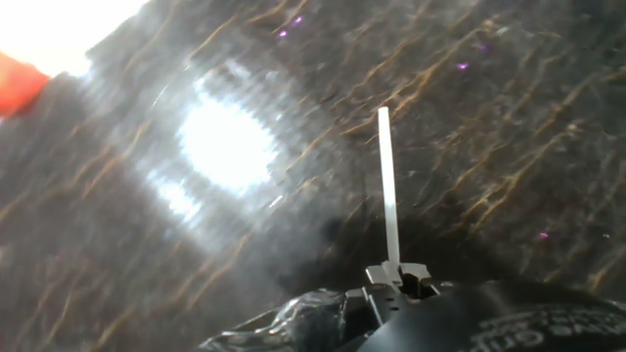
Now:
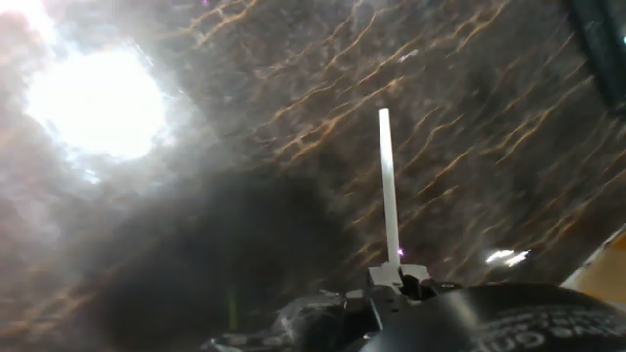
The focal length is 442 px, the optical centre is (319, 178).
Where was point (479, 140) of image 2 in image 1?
[599, 67]
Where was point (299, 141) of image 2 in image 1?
[396, 96]
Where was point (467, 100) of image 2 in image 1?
[576, 26]
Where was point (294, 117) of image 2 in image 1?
[388, 74]
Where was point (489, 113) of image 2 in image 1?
[606, 37]
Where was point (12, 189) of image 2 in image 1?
[150, 171]
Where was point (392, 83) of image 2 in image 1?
[486, 22]
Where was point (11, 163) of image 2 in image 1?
[147, 149]
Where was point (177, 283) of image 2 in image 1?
[298, 245]
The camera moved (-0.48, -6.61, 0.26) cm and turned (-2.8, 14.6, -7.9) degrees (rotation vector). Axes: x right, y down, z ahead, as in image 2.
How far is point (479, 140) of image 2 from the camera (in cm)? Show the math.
In image 1: (599, 67)
Lens distortion: small
Corrected for the turn = (599, 67) rotated by (2.8, -14.6, 7.9) degrees = (475, 86)
Parallax in y = 86 − 140 = -54 px
Pixels from centre = 86 − 178 = -92 px
Depth = (focal length × move down − pixels from centre × move ahead) / parallax = (442 × (-6.61) − (-92) × 0.26) / (-54) = (-2921.62 − (-23.92)) / (-54) = -2897.7 / (-54) = 53.7 cm
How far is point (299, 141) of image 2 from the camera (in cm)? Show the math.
In image 1: (396, 96)
Lens distortion: small
Corrected for the turn = (396, 96) rotated by (2.8, -14.6, 7.9) degrees = (295, 78)
Parallax in y = 78 − 141 = -63 px
Pixels from centre = 78 − 178 = -100 px
Depth = (focal length × move down − pixels from centre × move ahead) / parallax = (442 × (-6.61) − (-100) × 0.26) / (-63) = (-2921.62 − (-26)) / (-63) = -2895.62 / (-63) = 46.0 cm
